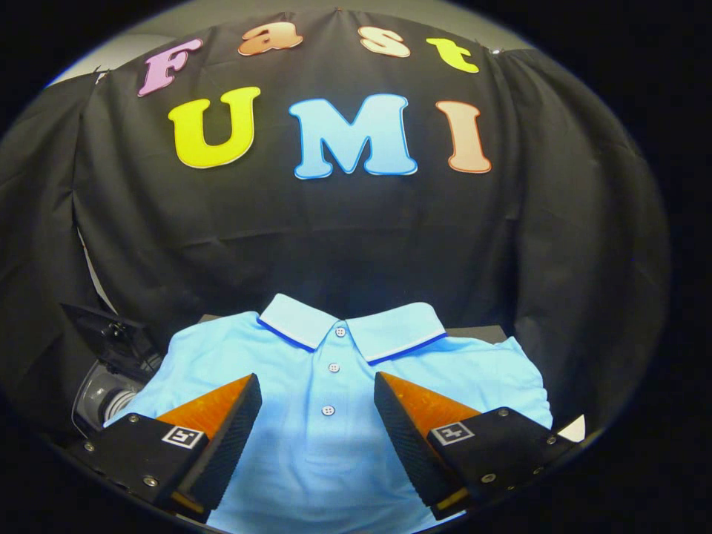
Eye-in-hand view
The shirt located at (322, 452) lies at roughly 11.5 cm from the camera.
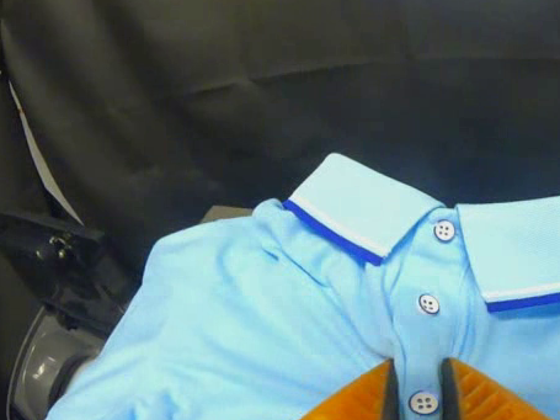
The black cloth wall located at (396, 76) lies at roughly 65.3 cm from the camera.
